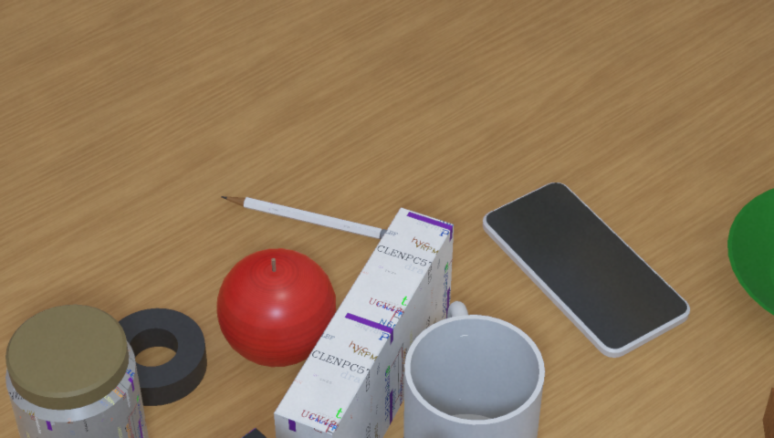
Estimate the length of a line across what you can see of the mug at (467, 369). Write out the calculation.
Physical size ≈ 8.0 cm
Endpoints: (405, 369), (543, 369)
Apparent size = 543 - 405 = 138 px
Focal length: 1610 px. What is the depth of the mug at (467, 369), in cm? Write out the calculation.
Distance = focal length * physical size / apparent size = 1610 * 8.0 / 138 = 93.3 cm
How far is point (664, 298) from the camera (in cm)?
108.8
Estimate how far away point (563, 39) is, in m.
1.288
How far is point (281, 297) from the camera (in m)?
1.009
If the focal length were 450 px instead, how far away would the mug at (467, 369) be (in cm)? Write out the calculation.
Distance = focal length * physical size / apparent size = 450 * 8.0 / 138 = 26.1 cm
